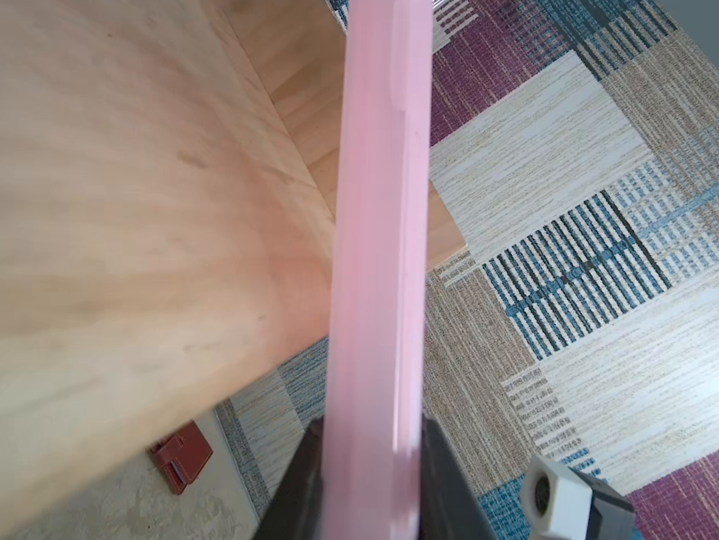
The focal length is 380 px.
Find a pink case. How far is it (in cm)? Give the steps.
Position in the image: (379, 253)
Edges: (335, 231), (426, 234)
Apparent span = √((426 − 335)² + (234 − 231)²) = 91 px
Physical span ≈ 1.9 cm
Distance from the camera = focal length × physical span / apparent span = 380 × 1.9 / 91 = 7.9 cm
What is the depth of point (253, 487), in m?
0.638
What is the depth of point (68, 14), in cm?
7.6
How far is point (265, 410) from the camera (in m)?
0.692
